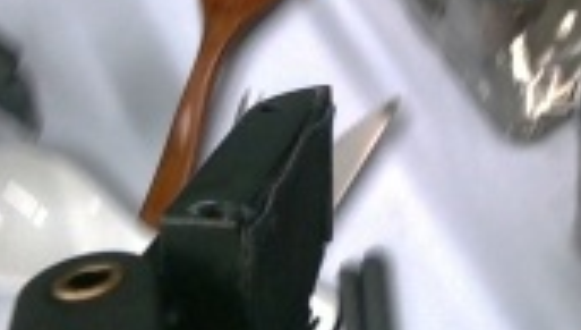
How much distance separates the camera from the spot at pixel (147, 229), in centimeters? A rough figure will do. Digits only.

24

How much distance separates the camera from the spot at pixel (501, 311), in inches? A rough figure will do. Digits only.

8

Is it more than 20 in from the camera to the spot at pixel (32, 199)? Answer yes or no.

no

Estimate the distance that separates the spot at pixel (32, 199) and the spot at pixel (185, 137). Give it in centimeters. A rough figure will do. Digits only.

5

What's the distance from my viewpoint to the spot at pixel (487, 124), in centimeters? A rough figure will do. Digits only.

23

